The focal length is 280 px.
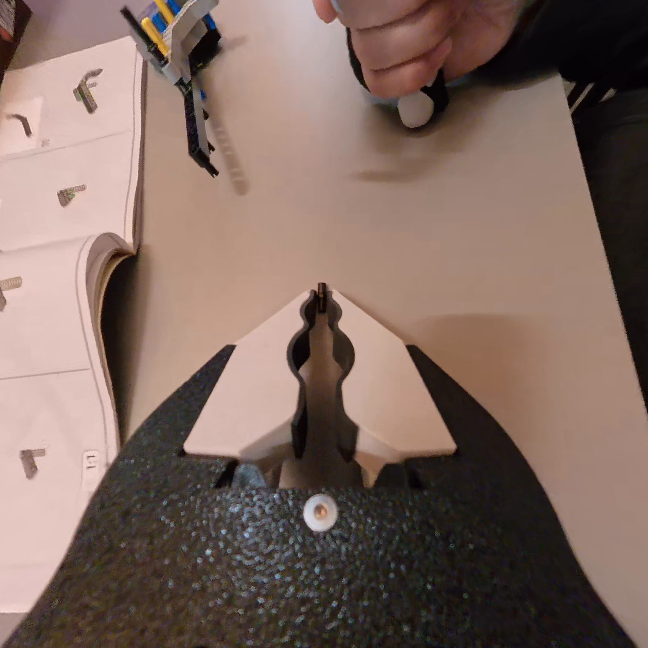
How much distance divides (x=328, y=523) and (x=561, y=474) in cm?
12.6

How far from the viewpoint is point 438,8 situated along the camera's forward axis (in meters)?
0.115

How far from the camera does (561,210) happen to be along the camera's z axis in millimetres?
149

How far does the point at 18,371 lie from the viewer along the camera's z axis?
14.9cm

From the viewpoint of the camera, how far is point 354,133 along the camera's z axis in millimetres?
178

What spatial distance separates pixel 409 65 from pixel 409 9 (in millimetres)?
20

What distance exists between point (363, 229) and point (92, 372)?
0.542 ft

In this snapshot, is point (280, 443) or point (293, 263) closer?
point (280, 443)

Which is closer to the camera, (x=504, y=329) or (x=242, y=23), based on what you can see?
(x=504, y=329)

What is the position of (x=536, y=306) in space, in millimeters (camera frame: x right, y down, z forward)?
(107, -9, 139)

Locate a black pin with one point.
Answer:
(320,299)

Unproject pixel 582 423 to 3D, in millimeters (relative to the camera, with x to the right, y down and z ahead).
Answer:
(116, 45, 124)

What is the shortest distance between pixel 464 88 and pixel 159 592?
0.258 m

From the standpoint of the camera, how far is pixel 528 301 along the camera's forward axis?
0.140 metres

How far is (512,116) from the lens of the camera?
16.6 centimetres

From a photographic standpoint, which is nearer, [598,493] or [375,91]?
[598,493]

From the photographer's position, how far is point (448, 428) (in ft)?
0.228

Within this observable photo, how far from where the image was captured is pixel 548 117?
163 mm
